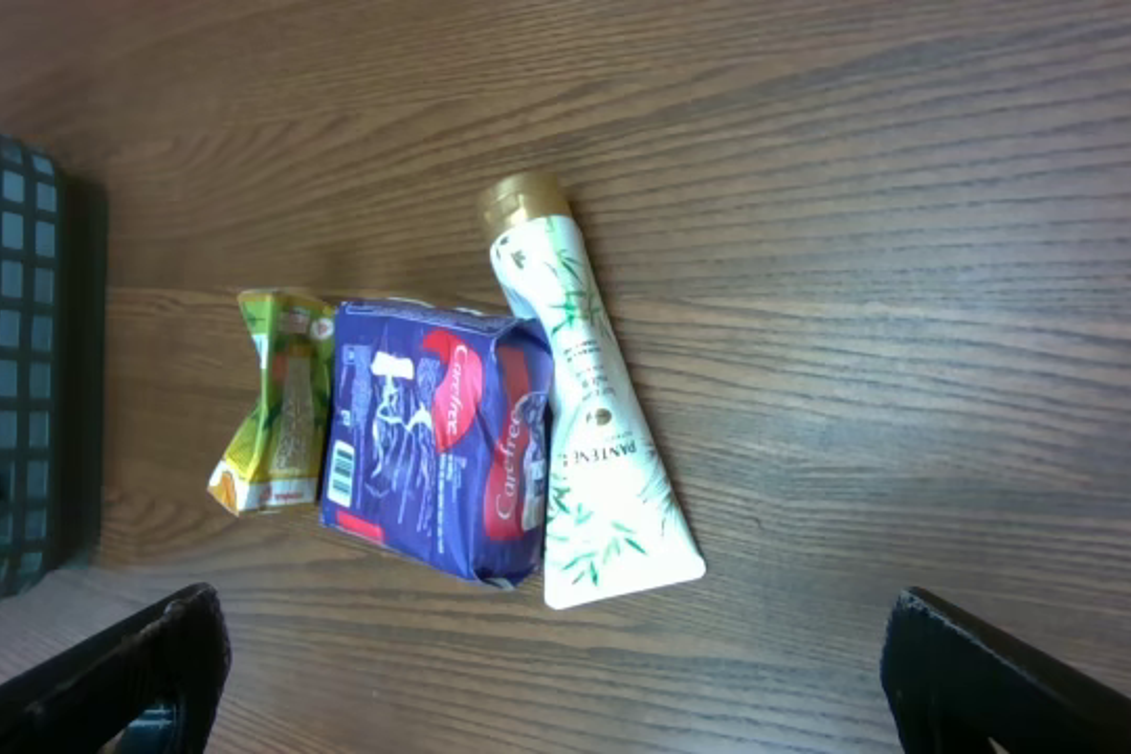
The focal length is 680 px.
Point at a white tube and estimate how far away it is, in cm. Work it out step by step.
Pixel: (621, 547)
Edges: (535, 175), (627, 592)
Size in pixels = sqrt((627 - 535)^2 + (592 - 175)^2) = 427 px
True size: about 20.9 cm
Depth = focal length * true size / size in pixels = 680 * 20.9 / 427 = 33.3 cm
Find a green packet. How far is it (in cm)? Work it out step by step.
Pixel: (267, 474)
Edges: (260, 513), (288, 290)
Size in pixels = sqrt((288 - 260)^2 + (513 - 290)^2) = 225 px
True size: about 13.3 cm
Depth = focal length * true size / size in pixels = 680 * 13.3 / 225 = 40.2 cm
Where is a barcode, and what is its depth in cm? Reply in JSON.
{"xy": [340, 468], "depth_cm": 36.0}
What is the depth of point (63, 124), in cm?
61.5
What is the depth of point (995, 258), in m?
0.28
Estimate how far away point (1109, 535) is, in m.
0.26
